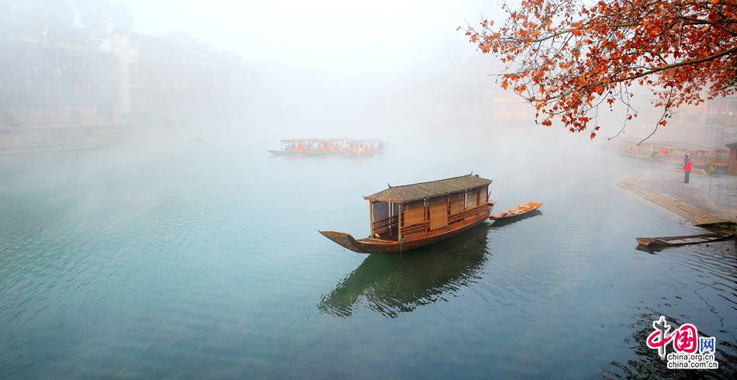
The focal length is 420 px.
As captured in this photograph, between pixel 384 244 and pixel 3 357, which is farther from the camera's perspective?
pixel 384 244

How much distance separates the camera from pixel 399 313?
1257 centimetres

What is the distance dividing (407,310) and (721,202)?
18395mm

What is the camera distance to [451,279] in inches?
584

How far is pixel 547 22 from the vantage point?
1065 cm

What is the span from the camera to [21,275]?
15445 mm

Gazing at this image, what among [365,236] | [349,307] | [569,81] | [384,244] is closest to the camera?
[569,81]

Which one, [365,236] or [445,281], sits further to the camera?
[365,236]

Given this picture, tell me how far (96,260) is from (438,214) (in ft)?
47.1

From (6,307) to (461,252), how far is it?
52.4 feet

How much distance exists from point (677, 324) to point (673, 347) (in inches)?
51.6

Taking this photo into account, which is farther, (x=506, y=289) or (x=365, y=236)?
(x=365, y=236)

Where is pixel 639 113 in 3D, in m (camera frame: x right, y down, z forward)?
(41.07, -11.58, 63.06)

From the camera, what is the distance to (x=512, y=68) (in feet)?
251

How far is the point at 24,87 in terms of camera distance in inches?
1638

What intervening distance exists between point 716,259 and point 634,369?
8194 mm

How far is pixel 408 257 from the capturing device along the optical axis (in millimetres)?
16656

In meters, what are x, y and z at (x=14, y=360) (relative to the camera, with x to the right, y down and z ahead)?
(-9.06, 4.36, 10.65)

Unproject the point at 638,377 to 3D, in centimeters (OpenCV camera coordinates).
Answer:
(592, 410, 911)

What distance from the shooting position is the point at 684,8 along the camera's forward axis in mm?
8992

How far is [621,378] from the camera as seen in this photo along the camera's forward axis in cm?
912

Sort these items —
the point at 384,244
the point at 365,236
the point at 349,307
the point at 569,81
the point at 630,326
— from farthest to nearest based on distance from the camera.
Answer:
the point at 365,236
the point at 384,244
the point at 349,307
the point at 630,326
the point at 569,81

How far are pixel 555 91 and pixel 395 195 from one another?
317 inches
